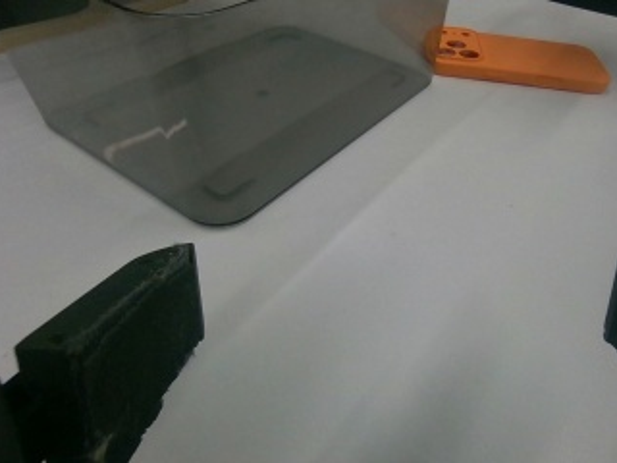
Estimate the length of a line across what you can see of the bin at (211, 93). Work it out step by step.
Actual size ≈ 20.7 cm
Opposite edges: (41, 111), (388, 111)
Size in the image = 388 − 41 = 347 px
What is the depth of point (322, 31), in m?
0.189
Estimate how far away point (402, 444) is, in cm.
14.6
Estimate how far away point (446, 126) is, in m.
0.289
